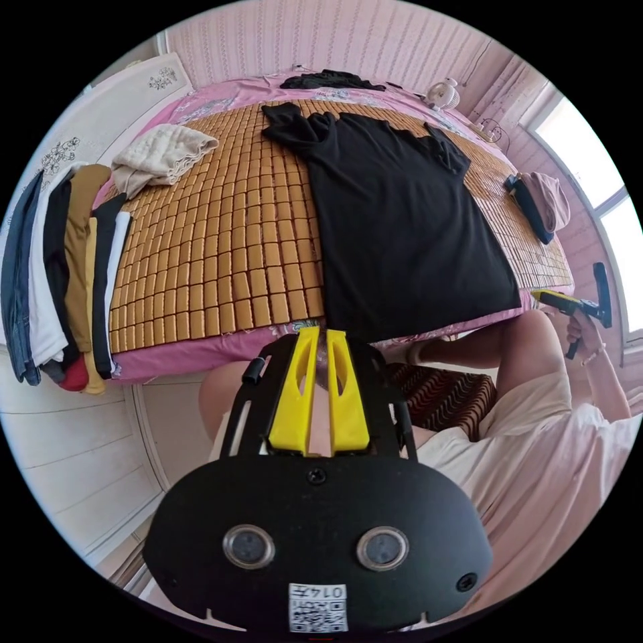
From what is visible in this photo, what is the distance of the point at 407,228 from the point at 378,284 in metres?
0.14

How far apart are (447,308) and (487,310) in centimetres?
13.1

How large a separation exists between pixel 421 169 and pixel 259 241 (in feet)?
1.50

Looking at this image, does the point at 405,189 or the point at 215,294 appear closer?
the point at 215,294

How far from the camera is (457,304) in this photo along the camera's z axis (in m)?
0.29

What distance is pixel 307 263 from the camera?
0.890ft

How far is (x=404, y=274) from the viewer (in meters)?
0.28

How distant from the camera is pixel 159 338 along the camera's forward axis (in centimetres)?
23.1

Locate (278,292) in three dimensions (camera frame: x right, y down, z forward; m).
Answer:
(-0.063, -0.050, 0.257)

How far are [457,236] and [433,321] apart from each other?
0.704 feet

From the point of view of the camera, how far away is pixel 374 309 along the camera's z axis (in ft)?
0.88

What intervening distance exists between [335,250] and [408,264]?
0.13 metres

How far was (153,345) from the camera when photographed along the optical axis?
0.23m

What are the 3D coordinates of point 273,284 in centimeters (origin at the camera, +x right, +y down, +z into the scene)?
(-7.0, -6.2, 25.8)

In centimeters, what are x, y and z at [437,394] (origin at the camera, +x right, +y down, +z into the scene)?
(27.0, 15.7, 38.5)

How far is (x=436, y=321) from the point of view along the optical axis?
28.8 cm

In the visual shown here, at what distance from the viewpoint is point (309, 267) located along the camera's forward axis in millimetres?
271

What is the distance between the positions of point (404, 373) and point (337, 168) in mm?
609

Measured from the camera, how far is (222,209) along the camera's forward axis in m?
0.27
